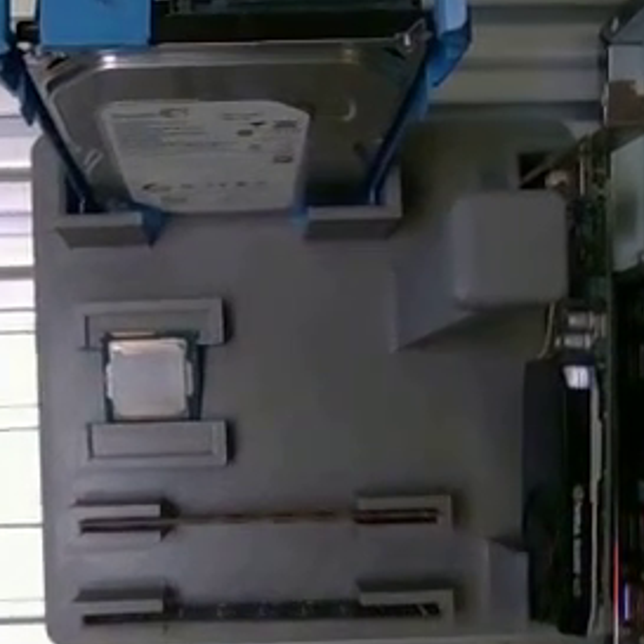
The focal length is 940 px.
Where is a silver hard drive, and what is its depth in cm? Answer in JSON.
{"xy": [201, 126], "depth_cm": 26.7}
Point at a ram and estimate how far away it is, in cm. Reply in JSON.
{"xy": [260, 513], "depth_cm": 36.9}
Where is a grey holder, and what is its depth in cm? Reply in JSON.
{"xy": [331, 369], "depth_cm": 37.0}
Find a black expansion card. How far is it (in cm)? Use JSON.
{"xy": [560, 487], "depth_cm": 30.4}
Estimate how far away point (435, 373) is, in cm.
37.0
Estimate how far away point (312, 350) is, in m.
0.370
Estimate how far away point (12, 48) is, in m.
0.221
